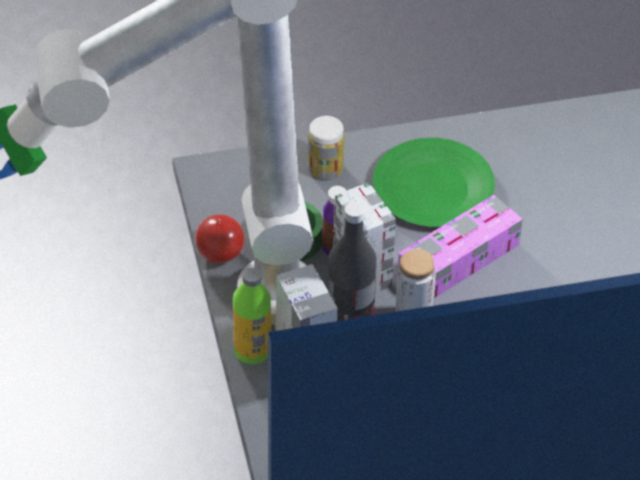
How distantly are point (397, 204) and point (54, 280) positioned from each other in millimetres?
1327

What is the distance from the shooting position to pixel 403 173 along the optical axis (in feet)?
14.487

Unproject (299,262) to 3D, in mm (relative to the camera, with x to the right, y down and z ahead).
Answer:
(-34, 37, 4158)

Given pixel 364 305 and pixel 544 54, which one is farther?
pixel 544 54

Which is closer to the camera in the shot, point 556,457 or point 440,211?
point 556,457

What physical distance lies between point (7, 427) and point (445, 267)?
1.363 meters

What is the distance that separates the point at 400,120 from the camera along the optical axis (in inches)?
228.77

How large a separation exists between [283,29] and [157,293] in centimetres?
178.7

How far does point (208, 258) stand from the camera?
424.6 cm

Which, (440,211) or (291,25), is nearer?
(440,211)

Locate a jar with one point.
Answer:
[326, 147]

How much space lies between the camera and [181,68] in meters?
5.913

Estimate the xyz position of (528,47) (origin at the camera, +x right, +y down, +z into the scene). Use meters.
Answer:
(0.490, -0.453, 5.978)

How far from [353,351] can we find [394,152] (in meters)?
0.983

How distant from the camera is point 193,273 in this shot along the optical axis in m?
5.492

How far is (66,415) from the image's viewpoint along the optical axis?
5229 mm

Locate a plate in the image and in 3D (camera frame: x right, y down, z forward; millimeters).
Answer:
(432,180), at (195, -103, 4406)

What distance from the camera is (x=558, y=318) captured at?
3.545 meters

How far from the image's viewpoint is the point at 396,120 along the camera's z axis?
228.76 inches
